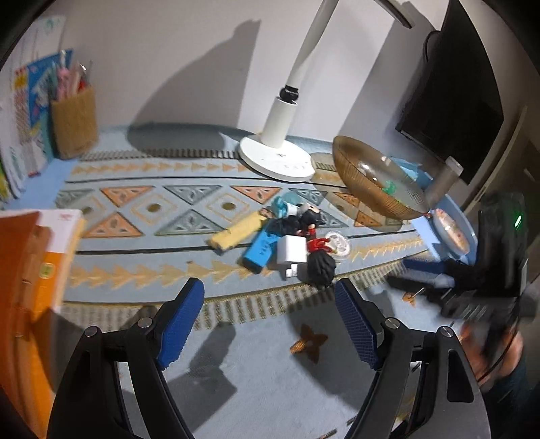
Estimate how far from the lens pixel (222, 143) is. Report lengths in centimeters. 39.1 cm
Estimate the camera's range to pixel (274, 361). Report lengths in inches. 6.3 in
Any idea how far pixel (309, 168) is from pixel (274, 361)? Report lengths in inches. 13.3 in
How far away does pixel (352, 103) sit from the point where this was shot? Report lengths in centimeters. 44.0 cm
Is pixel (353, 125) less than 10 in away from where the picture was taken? no
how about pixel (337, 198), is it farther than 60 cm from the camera no
